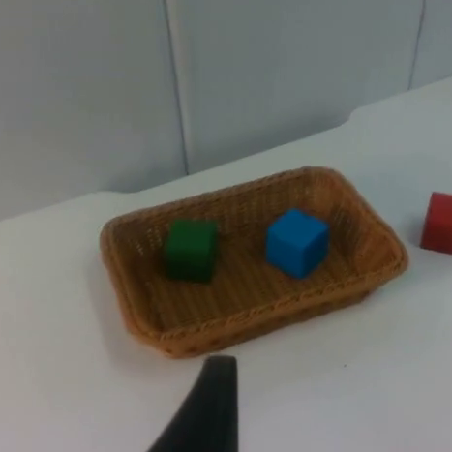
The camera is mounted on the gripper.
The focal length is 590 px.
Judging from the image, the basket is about 11.5 inches long.
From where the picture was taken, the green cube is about 24.4 inches away.
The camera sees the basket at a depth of 21.4 inches.
